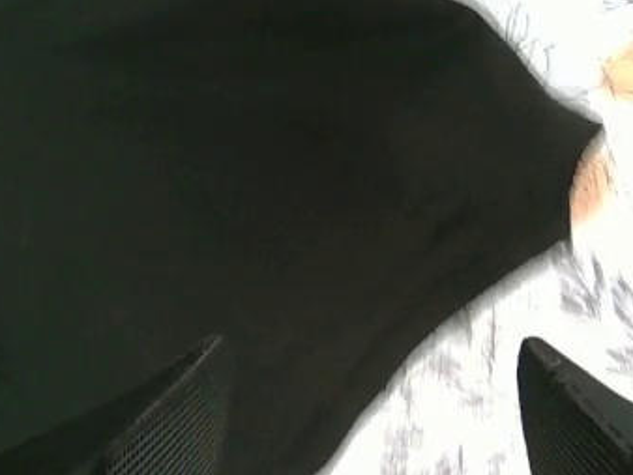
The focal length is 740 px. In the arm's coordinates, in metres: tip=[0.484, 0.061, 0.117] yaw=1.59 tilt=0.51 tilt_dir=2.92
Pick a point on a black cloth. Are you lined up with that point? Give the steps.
Black cloth: pixel (105, 120)
Going straight down, the gripper lands at: (335, 209)
Gap right in the image ≈ -0.068 m
Gap up in the image ≈ 0.030 m
Image right, in the arm's axes = (cos(yaw), sin(yaw)) = (cos(1.59), sin(1.59)) = (-0.019, 1.000)
Image up, in the arm's axes = (-sin(yaw), cos(yaw)) = (-1.000, -0.019)
Move = gap right · image right + gap up · image up = -0.068 · (-0.019, 1.000) + 0.030 · (-1.000, -0.019) = (-0.029, -0.069) m
New position = tip + move = (0.484, 0.061) + (-0.029, -0.069) = (0.455, -0.008) m
Distance to move = √((-0.029)² + (-0.069)²) = 0.075 m
Lined up (within 0.02 m)? 0.075 ≥ 0.02, so no
